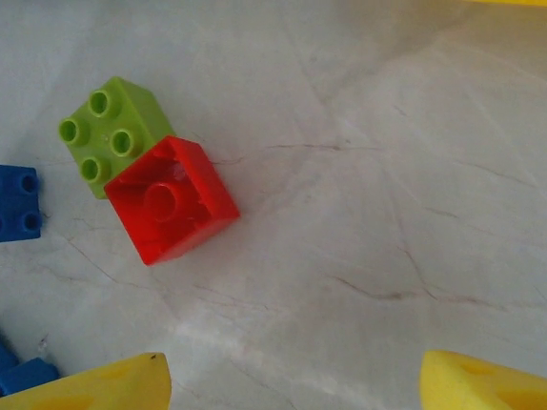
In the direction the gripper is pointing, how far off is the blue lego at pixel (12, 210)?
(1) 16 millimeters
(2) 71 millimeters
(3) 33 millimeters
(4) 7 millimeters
(2) 71 millimeters

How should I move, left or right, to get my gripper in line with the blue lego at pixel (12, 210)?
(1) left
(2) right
(1) left

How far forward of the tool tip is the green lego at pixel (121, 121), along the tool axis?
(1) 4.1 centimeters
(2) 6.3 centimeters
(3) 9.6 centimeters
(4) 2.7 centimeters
(2) 6.3 centimeters

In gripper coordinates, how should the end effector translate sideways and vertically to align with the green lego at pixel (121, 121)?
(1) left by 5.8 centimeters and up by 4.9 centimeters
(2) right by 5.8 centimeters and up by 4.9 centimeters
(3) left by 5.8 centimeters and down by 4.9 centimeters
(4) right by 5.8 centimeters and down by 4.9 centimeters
(1) left by 5.8 centimeters and up by 4.9 centimeters

